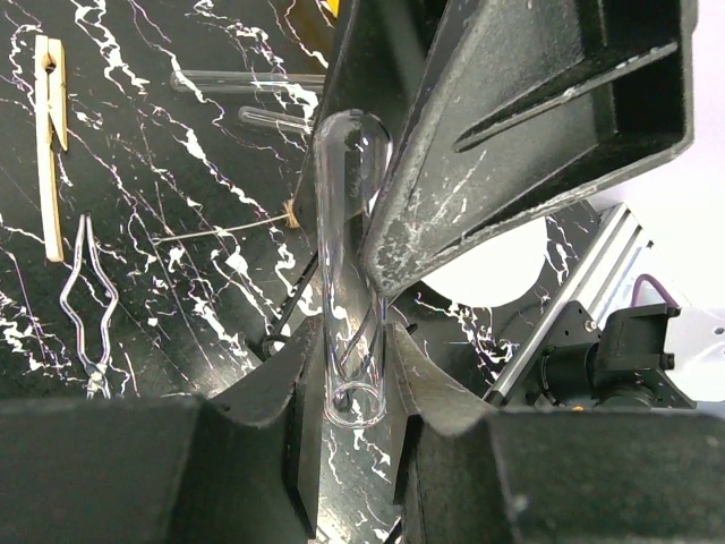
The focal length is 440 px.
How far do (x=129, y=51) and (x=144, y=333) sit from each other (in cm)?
24.4

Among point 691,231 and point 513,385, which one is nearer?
point 513,385

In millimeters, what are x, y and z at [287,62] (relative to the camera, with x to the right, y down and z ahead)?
(-78, -216, 445)

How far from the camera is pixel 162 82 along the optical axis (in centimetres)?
38.2

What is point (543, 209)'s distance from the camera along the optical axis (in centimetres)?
10.5

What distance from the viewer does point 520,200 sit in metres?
0.108

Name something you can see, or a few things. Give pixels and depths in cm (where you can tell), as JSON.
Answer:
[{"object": "clear test tube", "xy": [346, 227]}, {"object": "desk", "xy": [170, 295], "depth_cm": 34.0}]

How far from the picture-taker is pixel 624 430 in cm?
3.4

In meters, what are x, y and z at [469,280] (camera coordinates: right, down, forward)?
(0.104, 0.004, 0.437)

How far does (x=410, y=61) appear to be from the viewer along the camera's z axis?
13.6 cm

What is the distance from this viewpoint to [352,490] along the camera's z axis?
1.189ft

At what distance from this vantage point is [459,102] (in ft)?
0.301

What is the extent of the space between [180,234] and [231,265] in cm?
4.7

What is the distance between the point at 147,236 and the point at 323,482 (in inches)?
9.43

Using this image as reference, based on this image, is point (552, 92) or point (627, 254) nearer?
point (552, 92)

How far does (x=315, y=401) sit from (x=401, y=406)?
16mm

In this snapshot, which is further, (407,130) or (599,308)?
(599,308)

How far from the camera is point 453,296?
411 millimetres
